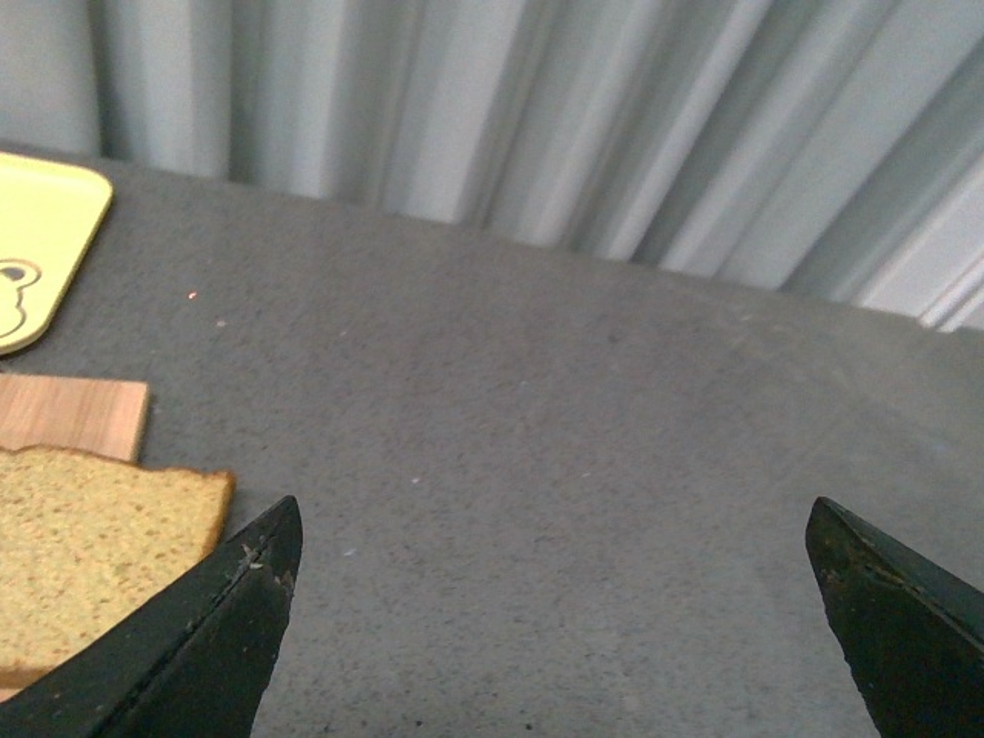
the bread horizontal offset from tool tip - left: 199 mm
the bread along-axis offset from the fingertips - 141 mm
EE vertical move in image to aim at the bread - down
